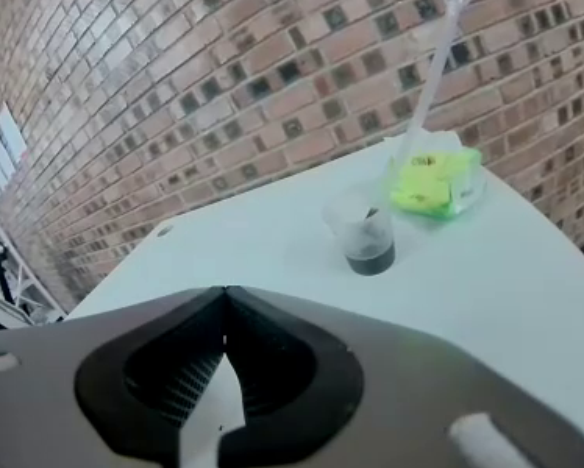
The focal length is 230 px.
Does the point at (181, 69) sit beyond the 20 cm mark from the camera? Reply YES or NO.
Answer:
YES
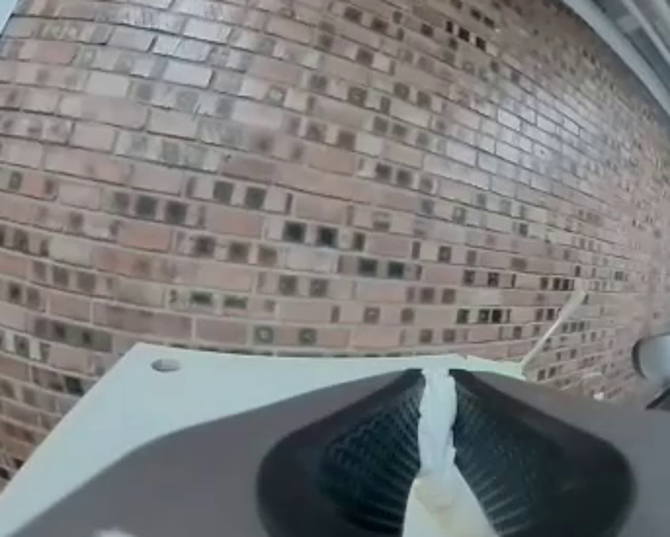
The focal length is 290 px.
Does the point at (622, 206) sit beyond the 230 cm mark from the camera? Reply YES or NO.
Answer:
NO
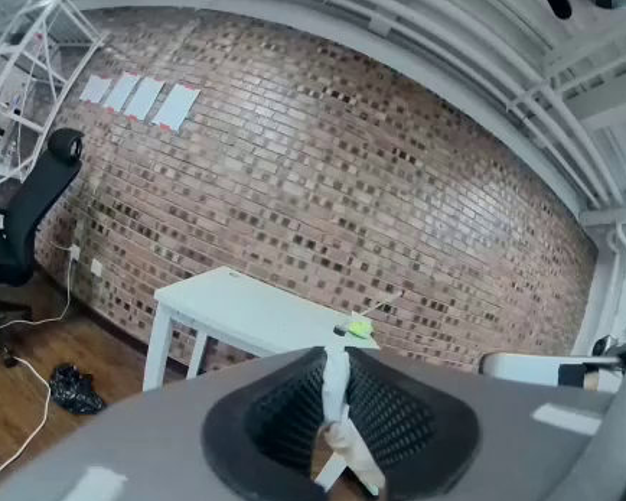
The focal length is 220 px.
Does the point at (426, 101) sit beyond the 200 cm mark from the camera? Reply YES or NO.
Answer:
NO
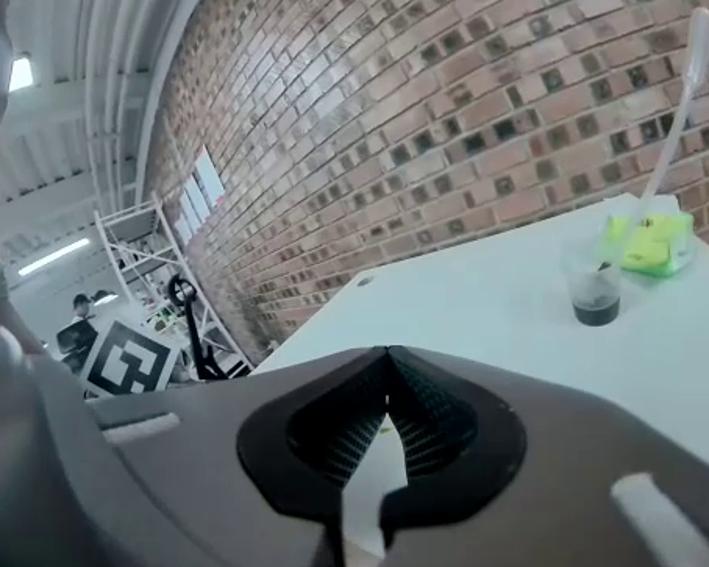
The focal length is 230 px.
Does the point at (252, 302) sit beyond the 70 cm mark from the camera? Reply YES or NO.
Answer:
YES
